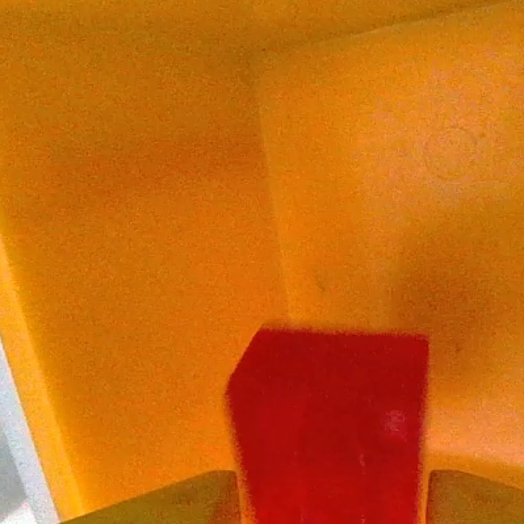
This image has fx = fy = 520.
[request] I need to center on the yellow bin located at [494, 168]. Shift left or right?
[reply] Right, as far as I can tell.
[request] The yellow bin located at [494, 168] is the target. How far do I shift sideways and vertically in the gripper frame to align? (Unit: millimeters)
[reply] Move 36 mm right and 49 mm up.
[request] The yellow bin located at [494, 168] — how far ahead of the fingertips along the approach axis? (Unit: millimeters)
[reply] 48 mm or so.
